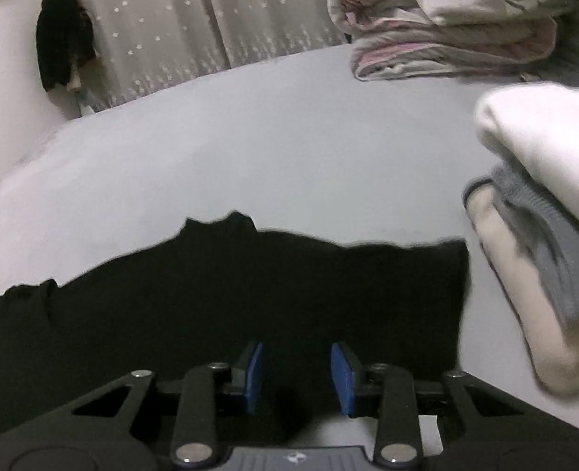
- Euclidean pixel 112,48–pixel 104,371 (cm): 264.9
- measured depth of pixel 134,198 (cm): 45.5
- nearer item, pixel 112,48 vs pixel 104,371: pixel 104,371
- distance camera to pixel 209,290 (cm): 25.7
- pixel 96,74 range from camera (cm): 217.0
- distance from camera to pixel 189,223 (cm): 33.9
